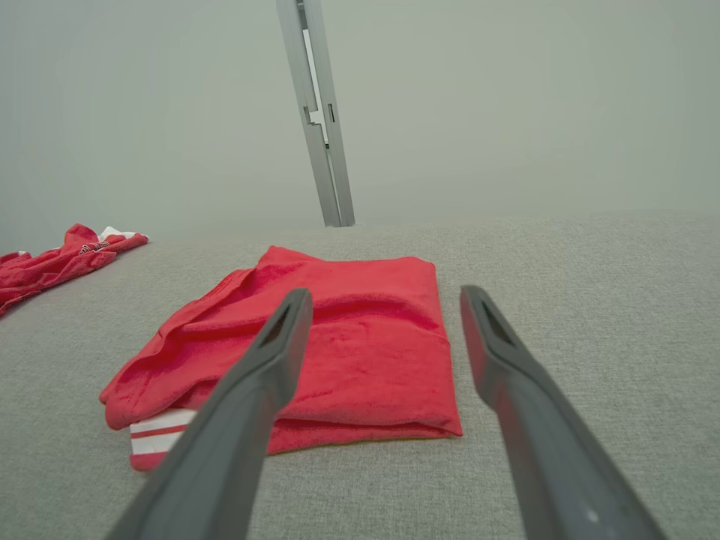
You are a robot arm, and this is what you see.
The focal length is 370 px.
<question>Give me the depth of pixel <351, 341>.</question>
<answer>From the lens, pixel <351, 341> is about 0.248 m away.</answer>
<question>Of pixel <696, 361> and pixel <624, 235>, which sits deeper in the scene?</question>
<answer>In this photo, of pixel <696, 361> and pixel <624, 235>, the more distant one is pixel <624, 235>.</answer>
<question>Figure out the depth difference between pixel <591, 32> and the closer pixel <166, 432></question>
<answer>In this image, pixel <591, 32> is behind pixel <166, 432> by roughly 0.393 m.</answer>
